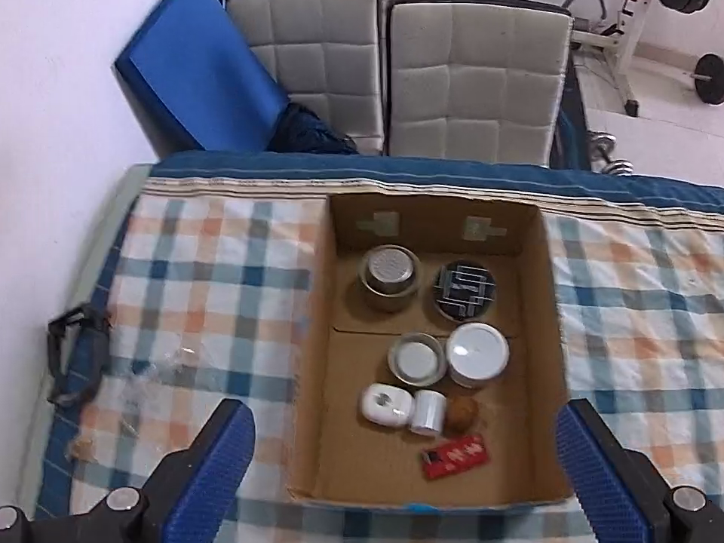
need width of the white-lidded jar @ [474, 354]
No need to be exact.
The white-lidded jar @ [474, 354] is approximately 0.07 m in width.
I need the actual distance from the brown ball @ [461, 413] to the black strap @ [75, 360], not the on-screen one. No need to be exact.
Straight-line distance, the brown ball @ [461, 413] to the black strap @ [75, 360]: 0.53 m.
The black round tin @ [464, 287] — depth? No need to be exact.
The depth at the black round tin @ [464, 287] is 0.57 m.
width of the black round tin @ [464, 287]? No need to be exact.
In reality, the black round tin @ [464, 287] is 0.07 m wide.
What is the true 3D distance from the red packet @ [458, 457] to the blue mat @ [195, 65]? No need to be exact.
Straight-line distance, the red packet @ [458, 457] to the blue mat @ [195, 65]: 0.86 m.
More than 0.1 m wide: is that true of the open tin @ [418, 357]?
No.
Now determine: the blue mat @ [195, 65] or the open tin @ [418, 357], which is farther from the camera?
Checking the blue mat @ [195, 65] against the open tin @ [418, 357], the farther from the camera turns out to be the blue mat.
